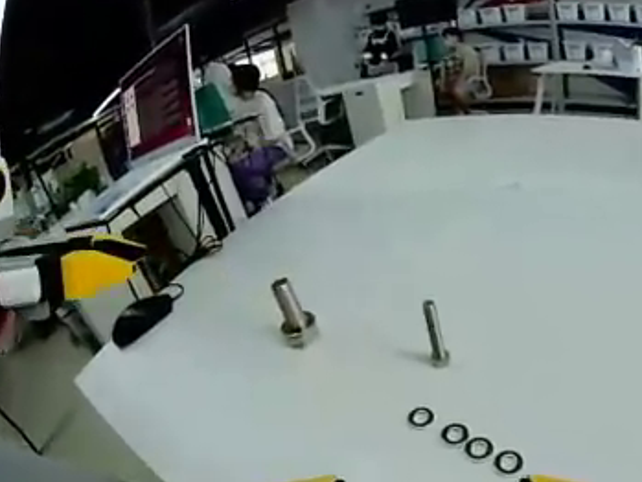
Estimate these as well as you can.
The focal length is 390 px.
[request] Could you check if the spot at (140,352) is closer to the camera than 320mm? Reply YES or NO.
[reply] NO
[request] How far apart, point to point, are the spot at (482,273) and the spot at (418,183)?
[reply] approx. 328mm
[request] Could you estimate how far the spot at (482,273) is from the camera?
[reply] approx. 383mm
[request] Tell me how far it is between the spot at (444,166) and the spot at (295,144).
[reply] approx. 2631mm
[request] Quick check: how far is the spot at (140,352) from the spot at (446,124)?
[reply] approx. 976mm
